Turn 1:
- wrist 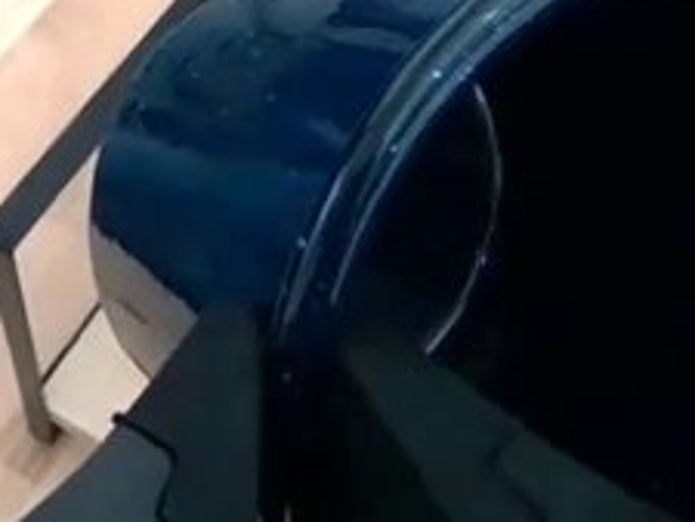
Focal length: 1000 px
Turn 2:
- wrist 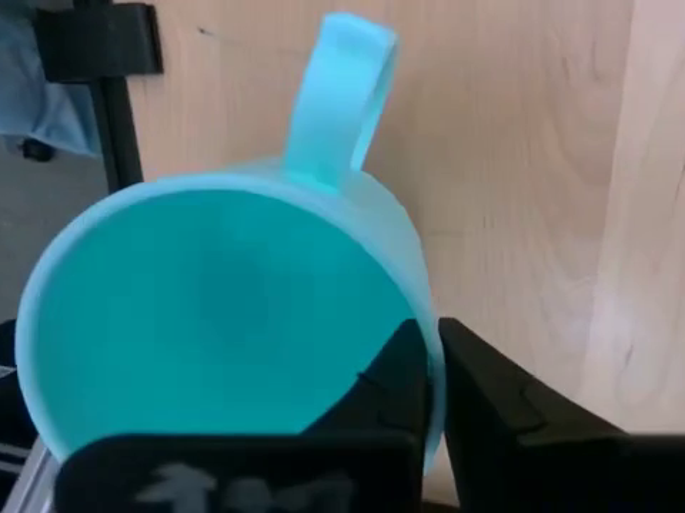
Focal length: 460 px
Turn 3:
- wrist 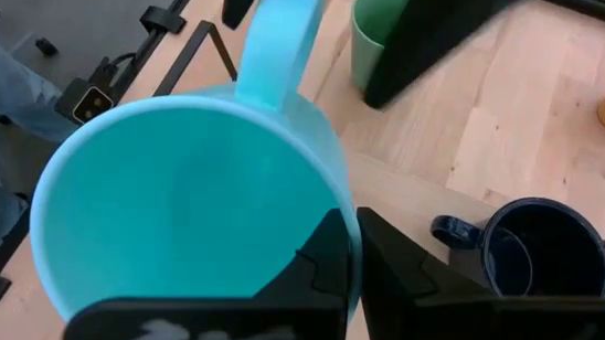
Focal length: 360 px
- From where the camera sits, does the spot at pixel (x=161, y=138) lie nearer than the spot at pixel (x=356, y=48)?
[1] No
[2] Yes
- 2
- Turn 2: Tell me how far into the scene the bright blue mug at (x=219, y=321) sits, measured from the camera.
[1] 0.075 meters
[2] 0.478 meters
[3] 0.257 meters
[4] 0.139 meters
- 4
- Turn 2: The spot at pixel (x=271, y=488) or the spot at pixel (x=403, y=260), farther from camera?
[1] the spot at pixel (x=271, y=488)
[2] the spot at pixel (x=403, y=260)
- 2
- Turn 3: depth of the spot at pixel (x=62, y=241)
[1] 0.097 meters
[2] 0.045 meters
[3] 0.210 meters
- 1
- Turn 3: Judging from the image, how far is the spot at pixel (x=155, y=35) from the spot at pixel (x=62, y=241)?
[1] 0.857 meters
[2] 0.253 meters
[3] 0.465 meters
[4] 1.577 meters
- 3
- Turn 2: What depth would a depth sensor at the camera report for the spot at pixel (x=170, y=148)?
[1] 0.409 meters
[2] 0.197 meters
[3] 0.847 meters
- 2
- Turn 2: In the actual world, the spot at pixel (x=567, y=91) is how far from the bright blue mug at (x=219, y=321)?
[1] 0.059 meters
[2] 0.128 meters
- 2
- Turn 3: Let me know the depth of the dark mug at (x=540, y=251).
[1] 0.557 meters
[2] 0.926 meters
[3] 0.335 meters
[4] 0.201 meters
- 3
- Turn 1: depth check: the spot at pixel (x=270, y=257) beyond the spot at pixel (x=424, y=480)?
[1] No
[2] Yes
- 2
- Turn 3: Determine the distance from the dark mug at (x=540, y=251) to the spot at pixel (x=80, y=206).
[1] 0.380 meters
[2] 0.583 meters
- 1
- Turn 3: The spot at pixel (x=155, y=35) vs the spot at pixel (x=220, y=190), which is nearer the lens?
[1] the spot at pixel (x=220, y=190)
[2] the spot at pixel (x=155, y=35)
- 1
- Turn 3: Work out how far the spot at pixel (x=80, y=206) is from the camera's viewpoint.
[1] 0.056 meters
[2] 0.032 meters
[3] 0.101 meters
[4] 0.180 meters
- 3
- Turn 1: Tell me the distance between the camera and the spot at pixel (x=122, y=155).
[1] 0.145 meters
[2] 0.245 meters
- 1
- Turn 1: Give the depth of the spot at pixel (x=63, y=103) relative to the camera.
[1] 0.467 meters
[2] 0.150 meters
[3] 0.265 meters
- 1
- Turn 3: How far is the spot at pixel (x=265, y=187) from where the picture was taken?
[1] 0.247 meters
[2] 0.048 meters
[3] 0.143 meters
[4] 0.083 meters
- 3
